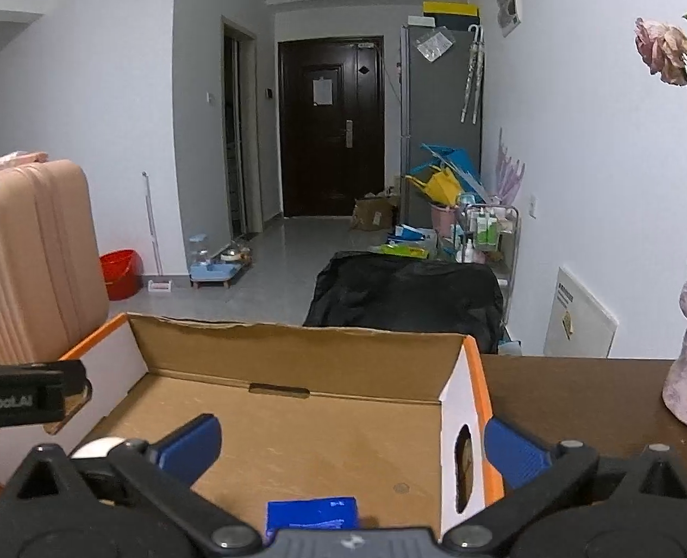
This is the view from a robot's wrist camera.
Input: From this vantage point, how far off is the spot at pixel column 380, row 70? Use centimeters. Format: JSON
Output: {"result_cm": 404.2}
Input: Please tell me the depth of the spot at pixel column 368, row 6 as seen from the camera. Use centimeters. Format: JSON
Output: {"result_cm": 372.9}
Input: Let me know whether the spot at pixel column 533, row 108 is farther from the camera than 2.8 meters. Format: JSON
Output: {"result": false}
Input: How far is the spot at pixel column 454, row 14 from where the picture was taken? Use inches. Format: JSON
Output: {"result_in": 92.5}
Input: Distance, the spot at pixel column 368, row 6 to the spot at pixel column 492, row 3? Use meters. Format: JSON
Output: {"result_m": 2.337}
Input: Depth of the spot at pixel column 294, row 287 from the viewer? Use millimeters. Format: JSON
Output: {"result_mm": 2686}
